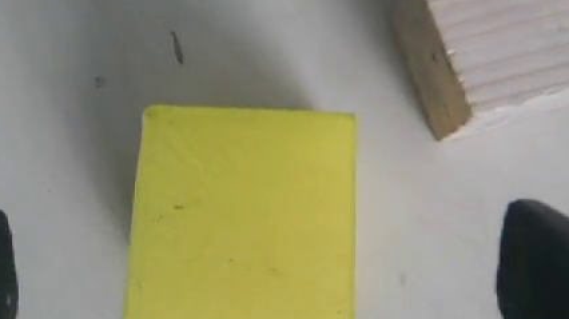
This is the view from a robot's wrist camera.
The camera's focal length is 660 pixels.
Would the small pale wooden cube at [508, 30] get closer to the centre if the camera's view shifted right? Yes
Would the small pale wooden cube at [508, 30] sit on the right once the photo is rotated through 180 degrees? No
